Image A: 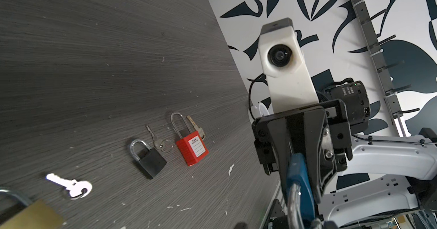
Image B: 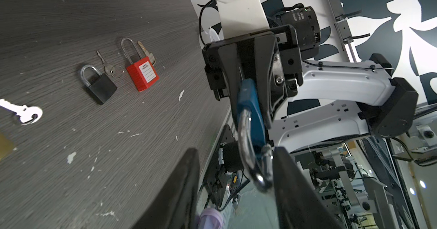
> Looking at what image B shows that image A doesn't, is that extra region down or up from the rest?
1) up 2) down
2
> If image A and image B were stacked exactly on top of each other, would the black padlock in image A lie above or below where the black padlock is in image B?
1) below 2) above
1
